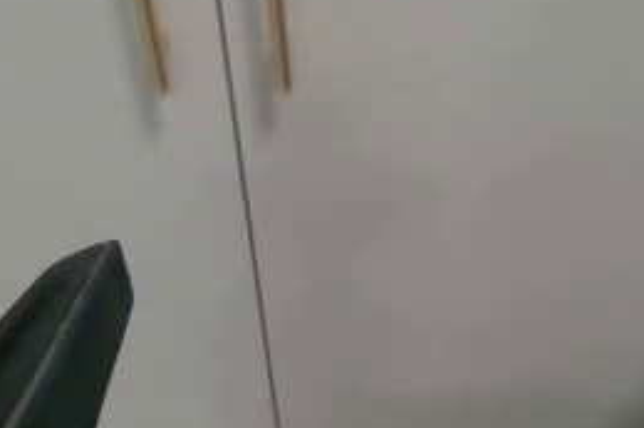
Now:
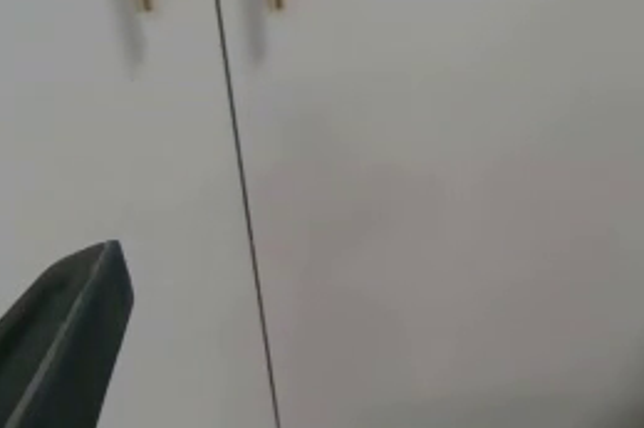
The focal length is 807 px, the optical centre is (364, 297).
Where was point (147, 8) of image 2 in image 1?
[163, 89]
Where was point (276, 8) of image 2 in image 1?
[285, 87]
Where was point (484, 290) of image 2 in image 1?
[480, 337]
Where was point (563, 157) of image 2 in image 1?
[555, 216]
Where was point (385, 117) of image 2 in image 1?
[386, 181]
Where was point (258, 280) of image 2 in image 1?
[265, 328]
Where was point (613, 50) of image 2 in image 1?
[602, 121]
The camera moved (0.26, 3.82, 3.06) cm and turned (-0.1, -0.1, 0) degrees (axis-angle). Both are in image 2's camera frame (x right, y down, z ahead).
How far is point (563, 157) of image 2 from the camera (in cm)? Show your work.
Match in image 1: (555, 216)
Lens distortion: small
With the camera's turn undone = (555, 216) rotated by (0.1, 0.1, 0) degrees = (557, 215)
Parallax in y = 215 - 157 = 58 px
Pixels from centre = 215 - 297 = -82 px
Depth = (focal length * move down - pixels from centre * move ahead) / parallax = (807 * 3.82 - (-82) * 3.06) / 58 = (3082.74 - (-250.92)) / 58 = 3333.66 / 58 = 57.5 cm
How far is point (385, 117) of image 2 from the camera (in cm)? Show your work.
Match in image 1: (386, 181)
Lens distortion: small
With the camera's turn undone = (386, 181) rotated by (0.1, 0.1, 0) degrees = (387, 180)
Parallax in y = 180 - 117 = 63 px
Pixels from centre = 180 - 297 = -117 px
Depth = (focal length * move down - pixels from centre * move ahead) / parallax = (807 * 3.82 - (-117) * 3.06) / 63 = (3082.74 - (-358.02)) / 63 = 3440.76 / 63 = 54.6 cm
